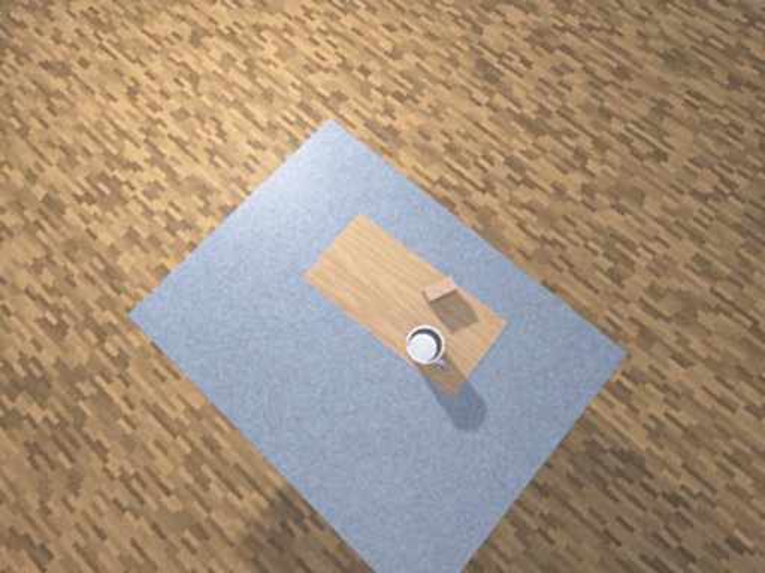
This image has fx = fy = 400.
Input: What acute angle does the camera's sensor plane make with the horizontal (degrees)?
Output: 13
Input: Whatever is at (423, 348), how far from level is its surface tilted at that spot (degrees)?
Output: 0
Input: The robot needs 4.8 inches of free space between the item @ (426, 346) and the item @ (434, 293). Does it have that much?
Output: no
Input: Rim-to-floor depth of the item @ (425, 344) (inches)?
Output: 3.7
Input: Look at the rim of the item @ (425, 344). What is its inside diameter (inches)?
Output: 3.0
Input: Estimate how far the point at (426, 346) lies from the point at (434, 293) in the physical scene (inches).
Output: 5.3
